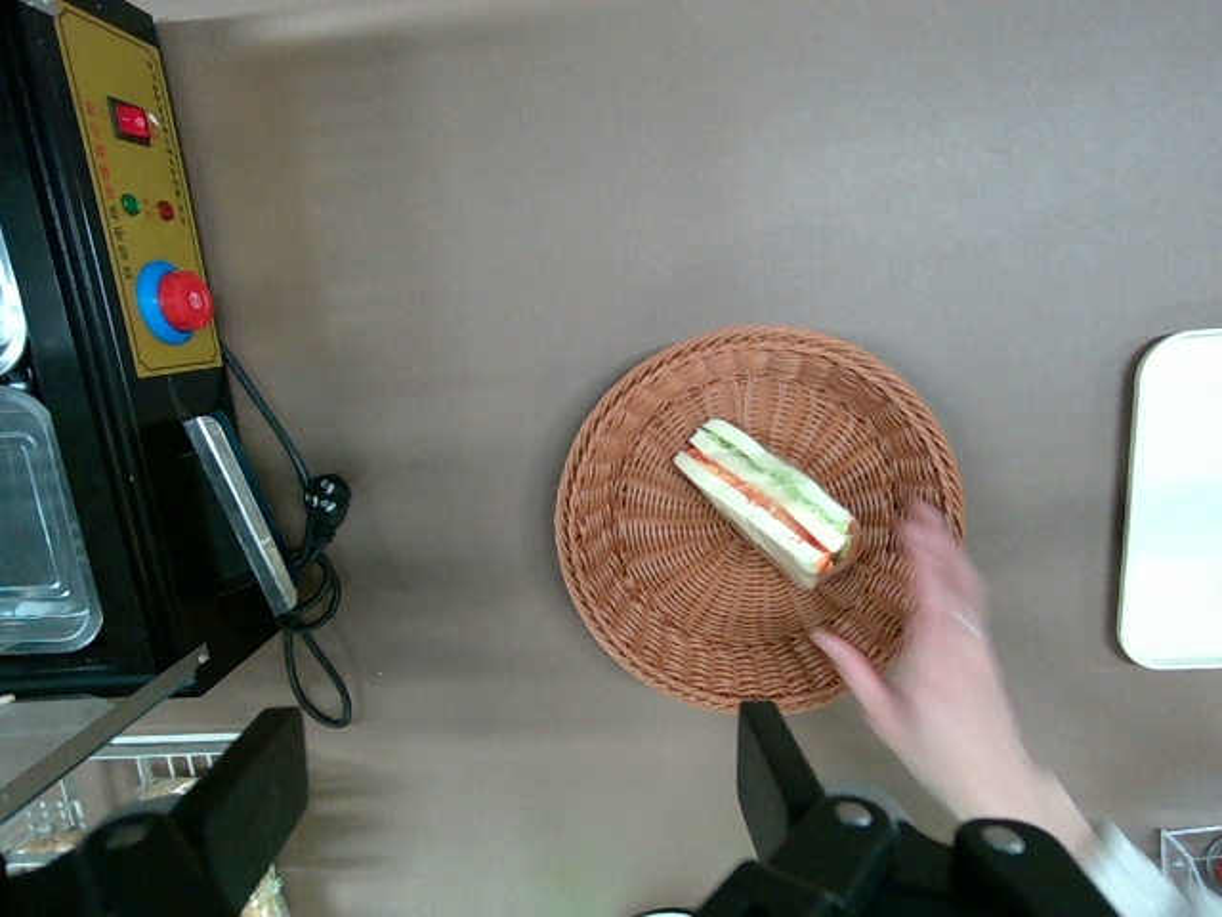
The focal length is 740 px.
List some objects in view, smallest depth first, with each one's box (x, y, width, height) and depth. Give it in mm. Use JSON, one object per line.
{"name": "clear plastic container", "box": [0, 231, 29, 145], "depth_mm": 472}
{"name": "black machine", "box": [0, 0, 277, 697], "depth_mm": 474}
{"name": "sandwich", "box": [674, 418, 187, 170], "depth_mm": 490}
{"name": "clear plastic container", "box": [0, 386, 103, 269], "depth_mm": 526}
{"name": "white rectangular tray", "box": [1117, 329, 105, 340], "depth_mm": 578}
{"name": "round wicker basket", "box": [556, 327, 408, 386], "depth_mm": 597}
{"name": "black power plug", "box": [304, 474, 47, 59], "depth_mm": 597}
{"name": "white wire basket", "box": [0, 734, 239, 139], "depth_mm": 701}

